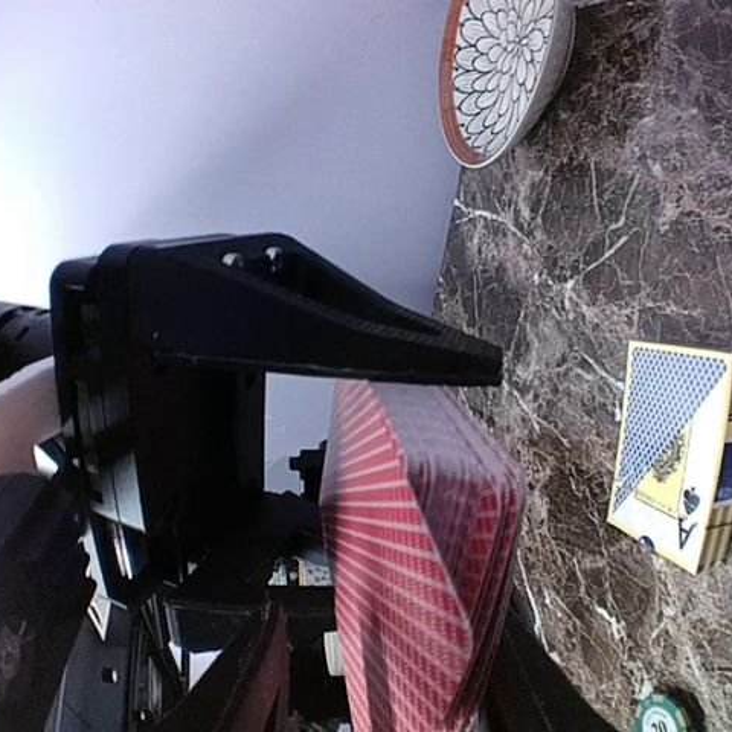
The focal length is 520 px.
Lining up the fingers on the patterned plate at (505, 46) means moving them 4 in to the right and 6 in up.
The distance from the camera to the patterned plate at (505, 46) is 14 in.
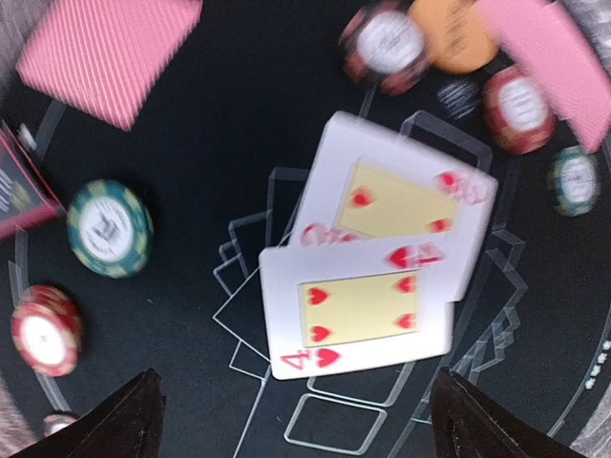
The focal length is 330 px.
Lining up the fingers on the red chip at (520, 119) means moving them 4 in to the right and 3 in up.
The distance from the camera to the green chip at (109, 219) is 5 in.
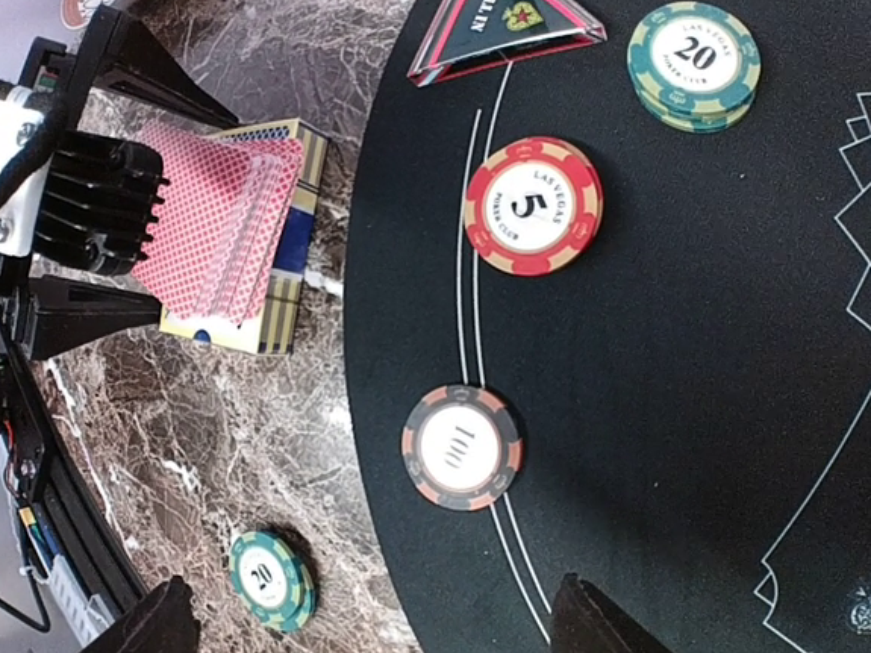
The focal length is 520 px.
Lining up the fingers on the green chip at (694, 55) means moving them 4 in to the right and 5 in up.
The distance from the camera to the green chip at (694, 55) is 4 in.
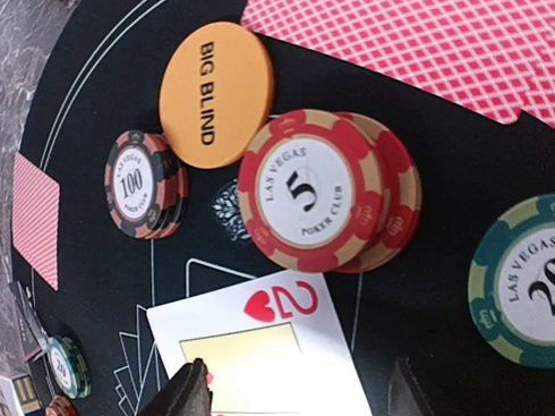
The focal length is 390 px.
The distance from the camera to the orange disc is 5 in.
